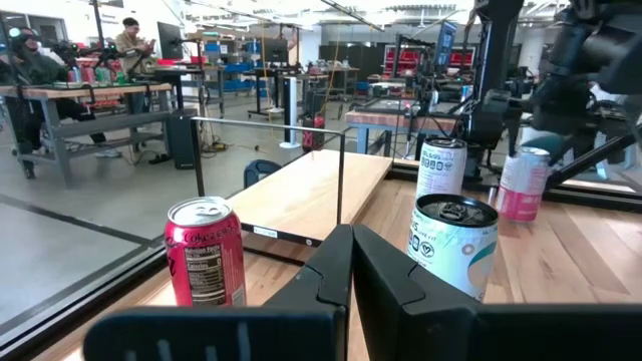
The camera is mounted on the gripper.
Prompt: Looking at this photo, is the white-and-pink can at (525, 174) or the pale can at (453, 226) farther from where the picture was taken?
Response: the white-and-pink can

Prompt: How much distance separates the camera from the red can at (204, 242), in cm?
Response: roughly 26.4 centimeters

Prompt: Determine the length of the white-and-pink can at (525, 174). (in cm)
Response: roughly 12.7 centimeters

